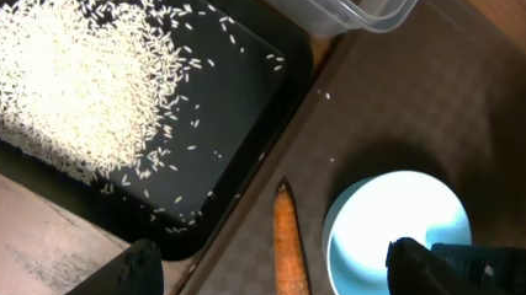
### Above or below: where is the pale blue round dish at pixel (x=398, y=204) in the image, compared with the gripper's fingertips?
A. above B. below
A

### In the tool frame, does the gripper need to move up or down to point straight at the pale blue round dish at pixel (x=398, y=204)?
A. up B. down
B

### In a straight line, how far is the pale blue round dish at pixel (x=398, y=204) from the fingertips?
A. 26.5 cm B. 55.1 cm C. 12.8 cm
A

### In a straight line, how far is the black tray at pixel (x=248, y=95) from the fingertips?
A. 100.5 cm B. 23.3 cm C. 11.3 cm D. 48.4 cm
B

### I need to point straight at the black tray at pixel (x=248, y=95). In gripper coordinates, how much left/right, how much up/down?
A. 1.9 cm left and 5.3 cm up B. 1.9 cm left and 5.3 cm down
B

